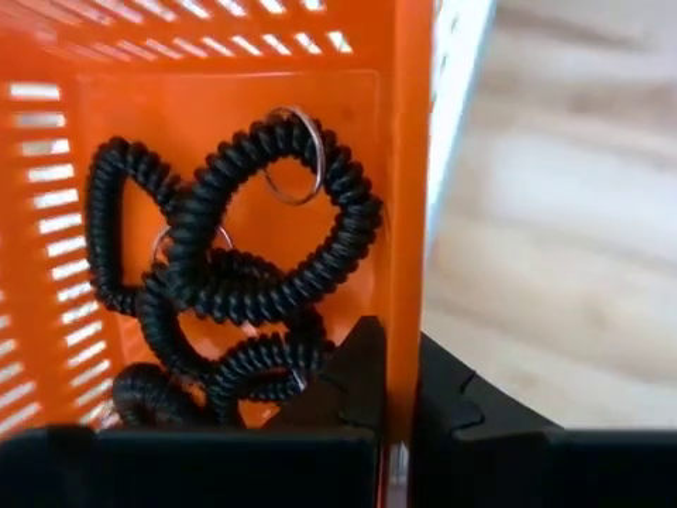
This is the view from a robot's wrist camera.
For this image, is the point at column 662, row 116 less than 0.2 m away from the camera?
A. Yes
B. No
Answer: B. No
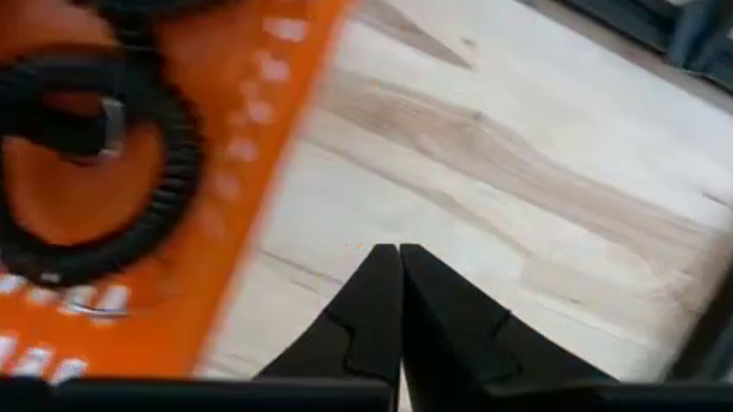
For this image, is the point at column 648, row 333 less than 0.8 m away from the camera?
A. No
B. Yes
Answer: B. Yes
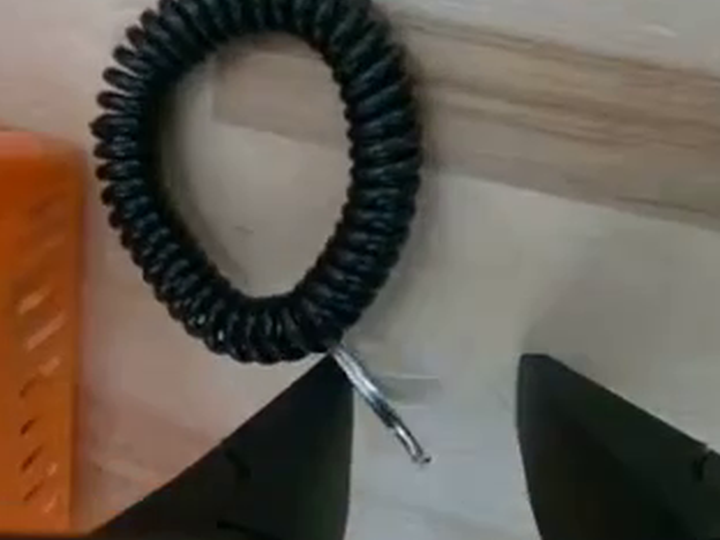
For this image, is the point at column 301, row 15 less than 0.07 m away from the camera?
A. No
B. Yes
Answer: A. No
